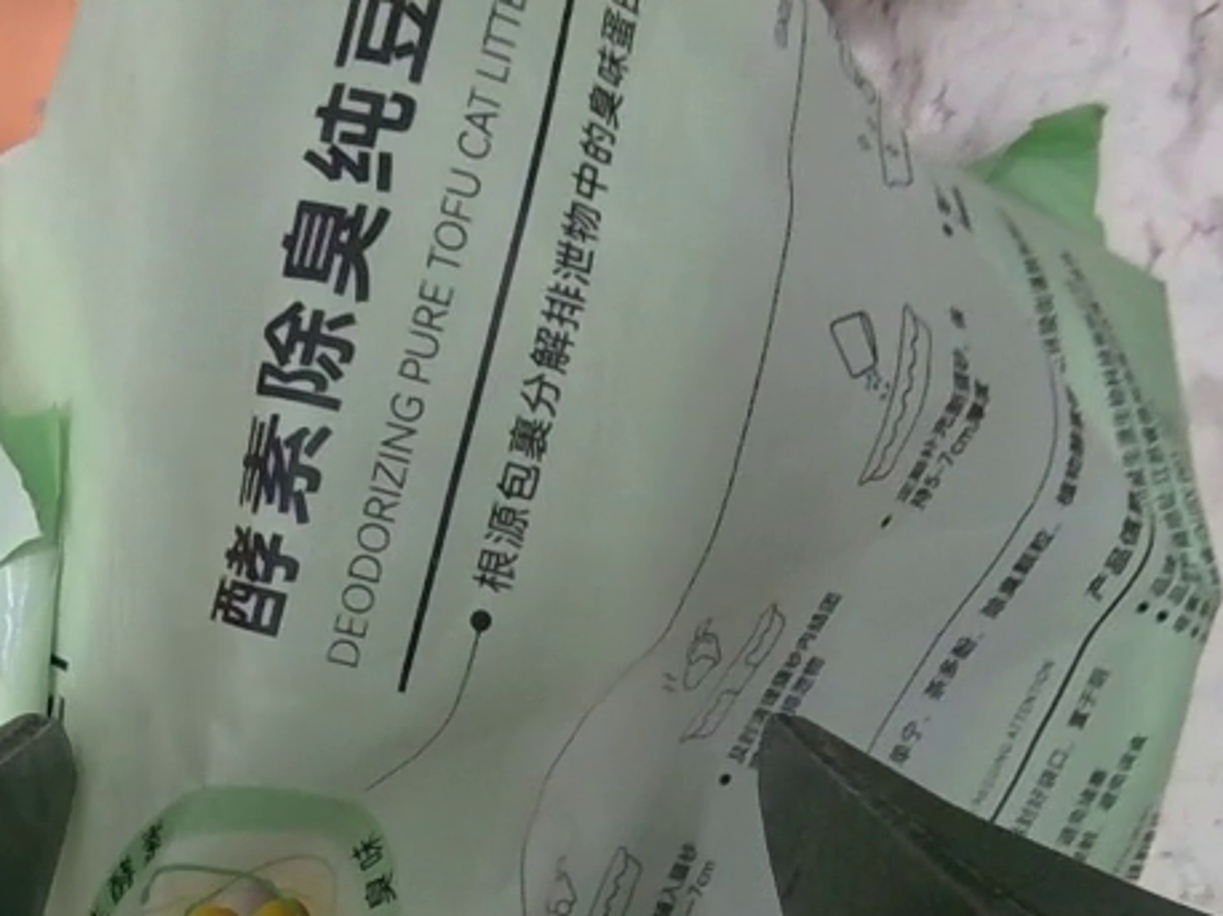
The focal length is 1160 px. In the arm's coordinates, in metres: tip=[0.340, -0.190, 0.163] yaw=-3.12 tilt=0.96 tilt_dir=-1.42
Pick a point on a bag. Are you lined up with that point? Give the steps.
Bag: pixel (546, 423)
Going straight down, the gripper lands at: (411, 744)
Error right in the image ≈ 0.019 m
Error up in the image ≈ 0.040 m
Image right, in the arm's axes = (cos(yaw), sin(yaw)) = (cos(-3.12), sin(-3.12)) = (-1.000, -0.022)
Image up, in the arm's axes = (-sin(yaw), cos(yaw)) = (0.022, -1.000)
Move = error right × image right + error up × image up = 0.019 × (-1.000, -0.022) + 0.040 × (0.022, -1.000) = (-0.018, -0.040) m
Goal = tip + move = (0.340, -0.190) + (-0.018, -0.040) = (0.322, -0.230) m
Length of the move = √((-0.018)² + (-0.040)²) = 0.044 m
Lined up (within 0.02 m)? 0.044 ≥ 0.02, so no
